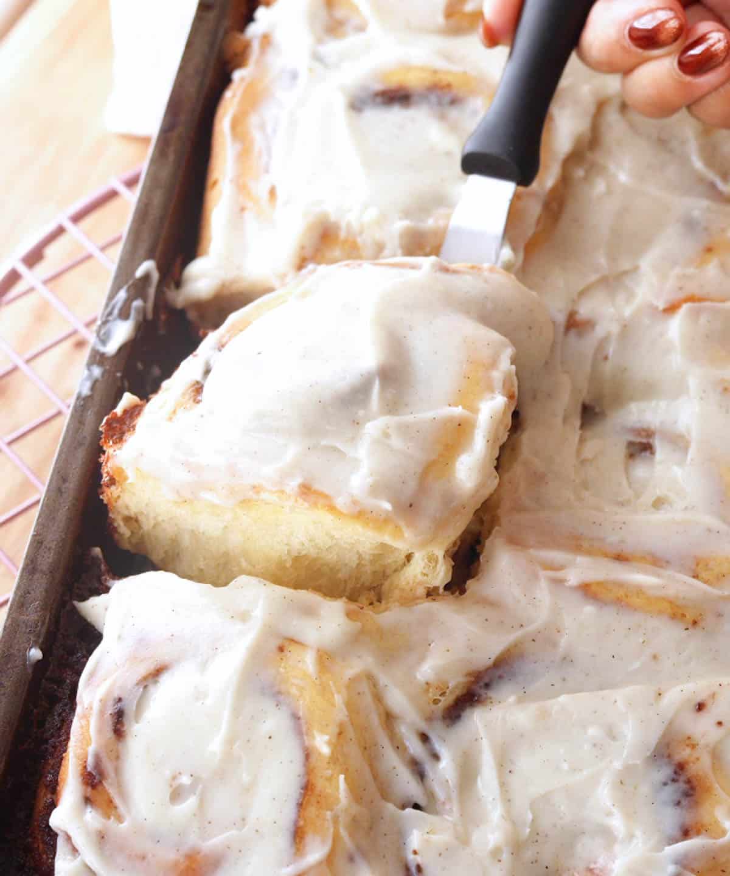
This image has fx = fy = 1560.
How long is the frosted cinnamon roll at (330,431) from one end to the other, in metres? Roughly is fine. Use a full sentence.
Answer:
The longest side of the frosted cinnamon roll at (330,431) is approximately 0.11m.
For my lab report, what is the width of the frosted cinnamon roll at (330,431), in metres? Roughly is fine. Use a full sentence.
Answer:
The physical width of the frosted cinnamon roll at (330,431) comes out to 0.07m.
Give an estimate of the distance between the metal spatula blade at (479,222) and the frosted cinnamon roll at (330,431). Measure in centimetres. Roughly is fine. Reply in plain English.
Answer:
Straight-line distance, the metal spatula blade at (479,222) to the frosted cinnamon roll at (330,431): 8cm.
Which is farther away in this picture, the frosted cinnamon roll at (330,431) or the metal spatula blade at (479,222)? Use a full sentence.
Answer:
From the camera's viewpoint, the farther of the frosted cinnamon roll at (330,431) and the metal spatula blade at (479,222) is the metal spatula blade.
